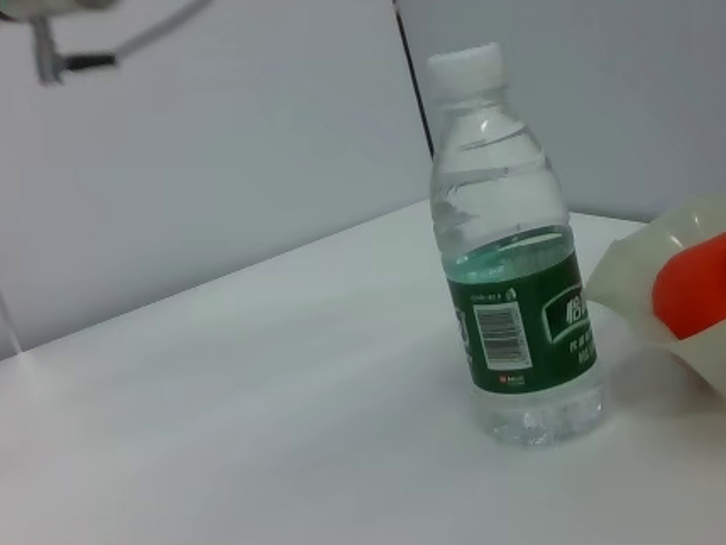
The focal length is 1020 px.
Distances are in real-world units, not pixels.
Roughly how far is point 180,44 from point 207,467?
429mm

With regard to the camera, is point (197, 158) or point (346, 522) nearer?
point (346, 522)

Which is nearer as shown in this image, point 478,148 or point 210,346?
point 478,148

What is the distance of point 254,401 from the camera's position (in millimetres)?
600

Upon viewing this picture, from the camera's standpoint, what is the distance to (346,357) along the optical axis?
2.067 feet

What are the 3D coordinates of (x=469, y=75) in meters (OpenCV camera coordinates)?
(0.044, -0.081, 0.418)

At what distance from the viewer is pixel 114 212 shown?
85.0 cm

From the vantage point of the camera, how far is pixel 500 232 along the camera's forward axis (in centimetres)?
42.9

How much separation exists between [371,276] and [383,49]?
0.25m

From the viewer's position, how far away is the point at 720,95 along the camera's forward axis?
2.047 ft

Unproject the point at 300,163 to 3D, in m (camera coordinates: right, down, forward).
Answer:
(-0.055, -0.096, 0.905)

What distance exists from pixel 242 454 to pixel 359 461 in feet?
0.24

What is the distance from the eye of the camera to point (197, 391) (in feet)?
2.10

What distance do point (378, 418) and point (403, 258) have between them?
284 mm

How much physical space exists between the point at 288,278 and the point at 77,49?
0.24 m

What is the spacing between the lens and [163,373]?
690 mm

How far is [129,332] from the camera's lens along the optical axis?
801 mm

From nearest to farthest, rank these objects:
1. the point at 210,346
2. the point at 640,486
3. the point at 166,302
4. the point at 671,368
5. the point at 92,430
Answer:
the point at 640,486
the point at 671,368
the point at 92,430
the point at 210,346
the point at 166,302

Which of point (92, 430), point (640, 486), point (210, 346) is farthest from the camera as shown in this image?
point (210, 346)

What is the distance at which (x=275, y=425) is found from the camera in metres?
0.56

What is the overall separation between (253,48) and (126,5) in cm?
10.8

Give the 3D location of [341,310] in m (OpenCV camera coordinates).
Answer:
(-0.015, 0.027, 0.718)

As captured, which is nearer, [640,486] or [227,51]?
[640,486]
